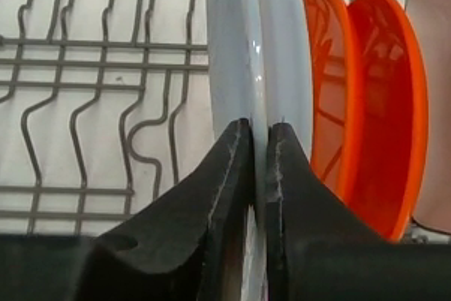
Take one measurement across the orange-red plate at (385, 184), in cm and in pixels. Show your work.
True span ≈ 2.7 cm
Edge pixels: (363, 114), (427, 114)
Span in pixels = 427 - 363 = 64 px
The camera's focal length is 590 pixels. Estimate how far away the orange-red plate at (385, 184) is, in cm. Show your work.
Depth = focal length * true span / span in pixels = 590 * 2.7 / 64 = 24.9 cm
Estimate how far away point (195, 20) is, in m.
0.418
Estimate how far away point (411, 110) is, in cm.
24.8
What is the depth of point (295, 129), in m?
0.154
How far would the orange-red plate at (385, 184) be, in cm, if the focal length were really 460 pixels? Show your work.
Depth = focal length * true span / span in pixels = 460 * 2.7 / 64 = 19.4 cm
